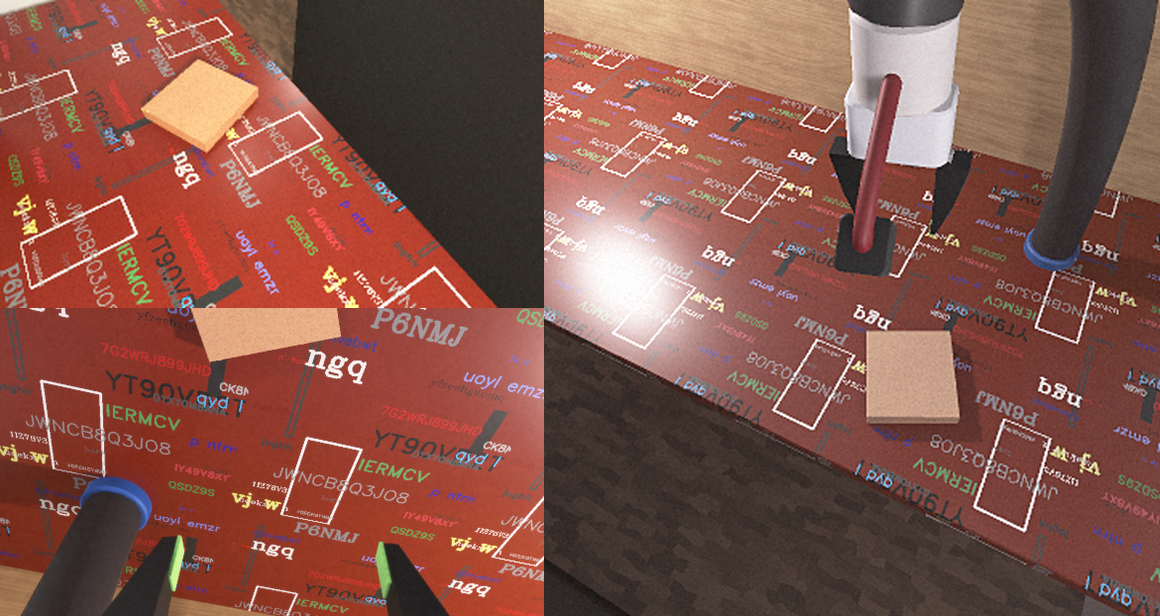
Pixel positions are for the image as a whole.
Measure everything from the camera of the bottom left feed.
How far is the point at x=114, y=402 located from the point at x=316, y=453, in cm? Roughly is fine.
24 cm
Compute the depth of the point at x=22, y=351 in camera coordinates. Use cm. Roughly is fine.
44 cm
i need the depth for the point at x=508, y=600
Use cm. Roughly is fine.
66 cm
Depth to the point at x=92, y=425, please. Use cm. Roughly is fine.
50 cm
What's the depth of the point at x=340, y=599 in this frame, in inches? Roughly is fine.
27 in
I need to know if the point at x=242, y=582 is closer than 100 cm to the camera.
yes
